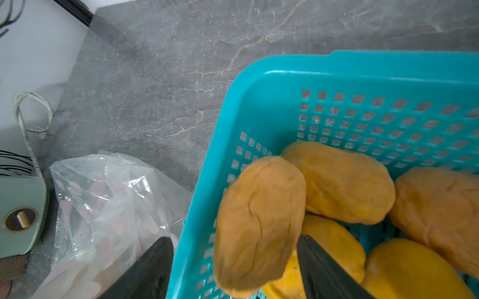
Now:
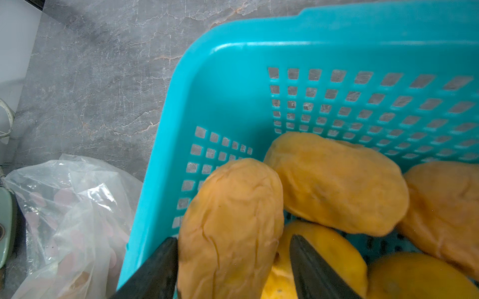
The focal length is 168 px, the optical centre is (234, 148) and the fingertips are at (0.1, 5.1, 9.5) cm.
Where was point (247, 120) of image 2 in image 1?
[276, 130]
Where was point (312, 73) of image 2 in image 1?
[337, 96]
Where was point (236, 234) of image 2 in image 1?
[276, 214]
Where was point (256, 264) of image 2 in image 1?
[287, 242]
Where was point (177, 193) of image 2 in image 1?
[223, 183]
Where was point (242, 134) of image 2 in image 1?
[269, 141]
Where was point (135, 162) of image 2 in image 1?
[165, 162]
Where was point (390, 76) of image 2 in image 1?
[398, 102]
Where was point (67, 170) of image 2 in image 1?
[105, 164]
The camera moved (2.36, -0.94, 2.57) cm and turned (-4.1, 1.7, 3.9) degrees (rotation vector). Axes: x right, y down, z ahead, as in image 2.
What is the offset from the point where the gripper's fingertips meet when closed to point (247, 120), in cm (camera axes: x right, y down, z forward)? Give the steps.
In image 1: (276, 130)
Lens distortion: small
Corrected for the turn = (276, 130) rotated by (4.1, -1.7, -3.9) degrees = (269, 115)
Parallax in x = 269 - 247 = 22 px
Pixels from centre = 269 - 234 = 35 px
Depth = (focal length × move right - pixels from centre × move ahead) / parallax = (168 × 2.36 - 35 × 2.57) / 22 = (396.48 - 89.95) / 22 = 306.53 / 22 = 13.9 cm
Right of the camera = (x - centre x) × depth / focal length = (247 - 234) × 13.9 / 168 = 1.1 cm
Down from the camera = (y - centre y) × depth / focal length = (120 - 148) × 13.9 / 168 = -2.3 cm
From the fingertips = (right, down, depth) - fingertips = (1.1, -2.3, 13.9) - (0.1, 5.1, 9.5) = (1.0, -7.4, 4.4) cm
Between the fingers? no
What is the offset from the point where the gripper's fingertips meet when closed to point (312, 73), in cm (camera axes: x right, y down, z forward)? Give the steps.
In image 1: (337, 96)
Lens distortion: small
Corrected for the turn = (337, 96) rotated by (4.1, -1.7, -3.9) degrees = (329, 77)
Parallax in x = 329 - 312 = 17 px
Pixels from centre = 329 - 234 = 95 px
Depth = (focal length × move right - pixels from centre × move ahead) / parallax = (168 × 2.36 - 95 × 2.57) / 17 = (396.48 - 244.15) / 17 = 152.33 / 17 = 9.0 cm
Right of the camera ≈ 4.1 cm
Down from the camera ≈ -3.7 cm
From the fingertips = (right, down, depth) - fingertips = (4.1, -3.7, 9.0) - (0.1, 5.1, 9.5) = (4.0, -8.8, -0.5) cm
Between the fingers? no
